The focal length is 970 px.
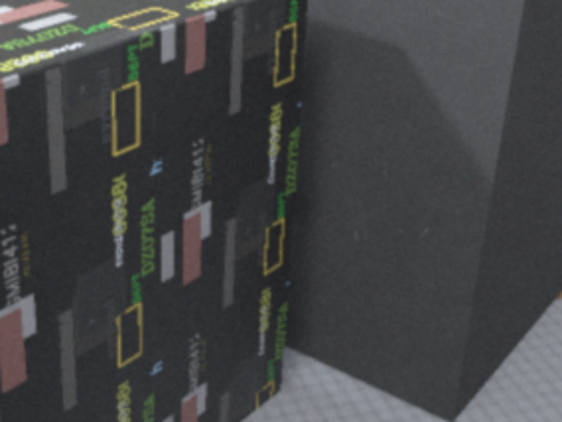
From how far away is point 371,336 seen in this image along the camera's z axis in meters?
0.478

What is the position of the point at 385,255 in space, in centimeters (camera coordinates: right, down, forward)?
(4.8, 2.0, 45.5)

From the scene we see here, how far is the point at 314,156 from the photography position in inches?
17.95

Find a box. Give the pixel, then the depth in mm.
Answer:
(81, 241), 327 mm

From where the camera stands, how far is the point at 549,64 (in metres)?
0.422

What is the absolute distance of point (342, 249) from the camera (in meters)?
0.468

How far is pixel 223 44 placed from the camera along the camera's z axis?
35.4 cm

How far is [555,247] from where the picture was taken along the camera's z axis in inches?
20.93

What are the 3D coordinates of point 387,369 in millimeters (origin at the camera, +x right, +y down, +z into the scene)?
(51, 77, 480)

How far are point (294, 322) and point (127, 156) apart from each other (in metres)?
0.198

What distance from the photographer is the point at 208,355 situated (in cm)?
41.8

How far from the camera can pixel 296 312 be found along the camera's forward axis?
1.642 feet
